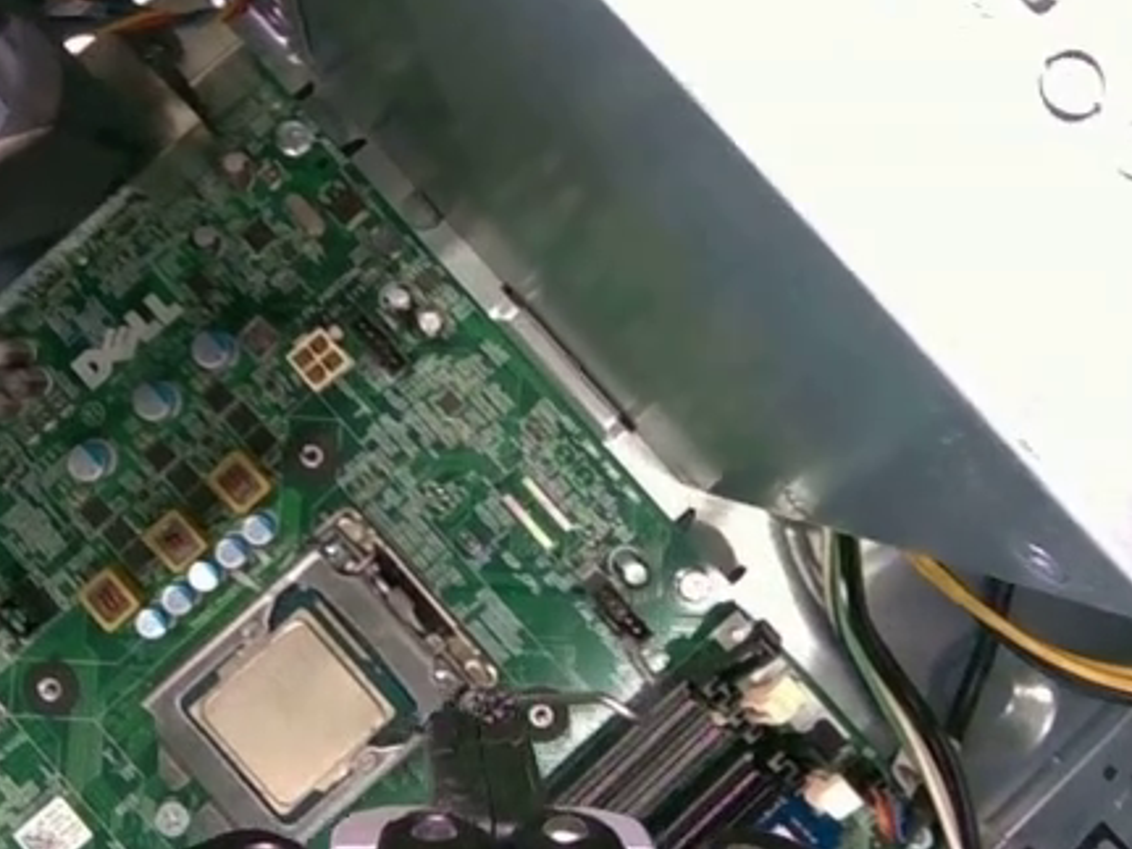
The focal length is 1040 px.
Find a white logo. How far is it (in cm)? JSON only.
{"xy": [116, 345], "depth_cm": 23.0}
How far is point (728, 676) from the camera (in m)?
0.216
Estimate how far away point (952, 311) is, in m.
0.090
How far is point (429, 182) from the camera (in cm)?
22.7
